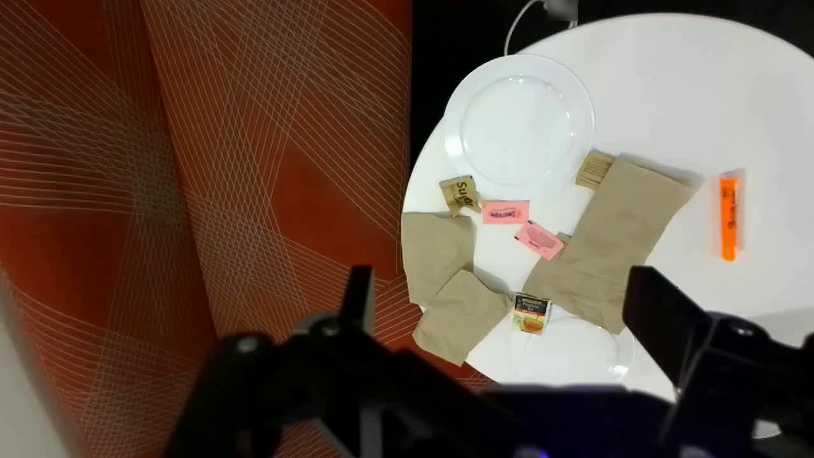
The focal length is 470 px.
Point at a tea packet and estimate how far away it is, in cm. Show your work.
Position in the image: (531, 313)
Opposite edges: (512, 310), (546, 317)
Apparent size = √((546 - 512)² + (317 - 310)²) = 35 px
Actual size ≈ 5.1 cm
Depth = focal length · actual size / apparent size = 470 · 5.1 / 35 = 68.5 cm
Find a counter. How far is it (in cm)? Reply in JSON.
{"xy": [668, 76], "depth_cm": 53.5}
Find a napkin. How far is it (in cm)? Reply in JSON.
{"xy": [626, 217], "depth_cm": 61.4}
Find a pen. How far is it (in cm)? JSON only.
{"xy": [729, 218], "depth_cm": 58.3}
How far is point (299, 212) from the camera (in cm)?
101.7
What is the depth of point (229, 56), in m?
0.888
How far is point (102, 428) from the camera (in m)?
0.937
